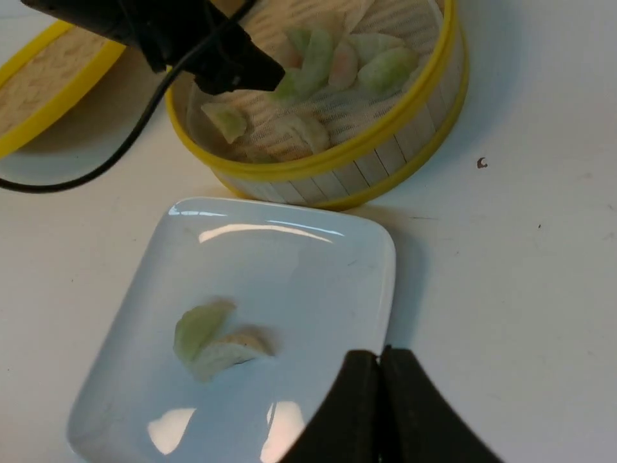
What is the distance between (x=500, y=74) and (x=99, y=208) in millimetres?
401

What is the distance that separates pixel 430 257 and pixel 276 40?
0.268 meters

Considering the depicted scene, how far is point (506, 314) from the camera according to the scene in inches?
15.33

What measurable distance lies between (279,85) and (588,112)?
25.6 centimetres

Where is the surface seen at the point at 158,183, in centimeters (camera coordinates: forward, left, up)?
(58.4, 14.5, 4.6)

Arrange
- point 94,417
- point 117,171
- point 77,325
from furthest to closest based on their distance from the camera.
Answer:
1. point 117,171
2. point 77,325
3. point 94,417

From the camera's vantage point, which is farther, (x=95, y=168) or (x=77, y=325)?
(x=95, y=168)

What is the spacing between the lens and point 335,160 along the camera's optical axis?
427 millimetres

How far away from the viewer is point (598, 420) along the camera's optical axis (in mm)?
338

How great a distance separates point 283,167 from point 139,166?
8.87 inches

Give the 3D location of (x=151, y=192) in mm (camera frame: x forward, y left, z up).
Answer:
(582, 151, 37)

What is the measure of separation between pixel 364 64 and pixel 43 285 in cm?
36.6

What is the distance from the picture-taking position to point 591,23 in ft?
1.538

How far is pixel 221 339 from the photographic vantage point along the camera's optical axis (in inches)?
17.88

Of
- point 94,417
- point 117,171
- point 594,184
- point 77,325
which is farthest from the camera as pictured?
point 117,171

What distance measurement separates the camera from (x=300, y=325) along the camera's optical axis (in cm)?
44.4

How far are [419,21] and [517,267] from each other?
231 millimetres

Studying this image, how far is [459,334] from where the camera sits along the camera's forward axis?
397 millimetres

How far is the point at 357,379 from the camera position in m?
0.099

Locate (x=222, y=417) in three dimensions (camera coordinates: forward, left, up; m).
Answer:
(0.437, 0.063, -0.137)

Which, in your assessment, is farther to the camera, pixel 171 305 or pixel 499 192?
pixel 171 305

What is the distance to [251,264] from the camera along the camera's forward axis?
48.8 centimetres

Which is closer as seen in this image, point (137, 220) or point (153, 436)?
point (153, 436)
